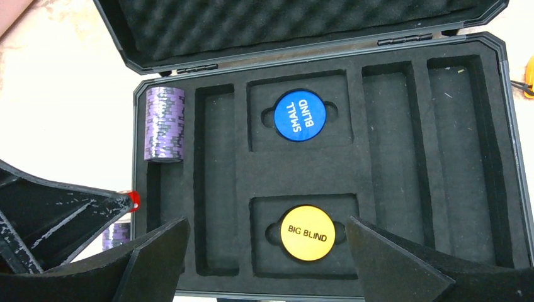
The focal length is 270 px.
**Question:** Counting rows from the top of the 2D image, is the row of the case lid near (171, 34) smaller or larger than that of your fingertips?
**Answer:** smaller

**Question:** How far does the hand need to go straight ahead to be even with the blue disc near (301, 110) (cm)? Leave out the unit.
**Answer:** 13.4

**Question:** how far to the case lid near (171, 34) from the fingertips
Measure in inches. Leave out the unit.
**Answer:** 8.5

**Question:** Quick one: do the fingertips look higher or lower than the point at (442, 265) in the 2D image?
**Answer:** higher

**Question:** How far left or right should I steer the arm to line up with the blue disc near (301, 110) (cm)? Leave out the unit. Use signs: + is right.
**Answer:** 3.2

